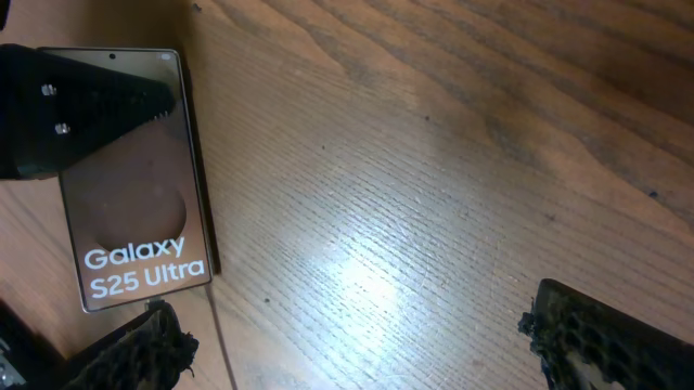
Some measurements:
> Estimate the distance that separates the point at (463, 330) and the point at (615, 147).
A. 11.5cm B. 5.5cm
A. 11.5cm
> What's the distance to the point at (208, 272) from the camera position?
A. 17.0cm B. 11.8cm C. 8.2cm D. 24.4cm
D. 24.4cm
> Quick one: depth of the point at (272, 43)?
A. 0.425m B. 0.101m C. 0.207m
C. 0.207m
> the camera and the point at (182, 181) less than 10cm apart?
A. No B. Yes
A. No
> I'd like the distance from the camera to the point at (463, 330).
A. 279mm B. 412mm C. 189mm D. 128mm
C. 189mm
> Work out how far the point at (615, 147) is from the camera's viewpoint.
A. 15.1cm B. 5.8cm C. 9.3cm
A. 15.1cm
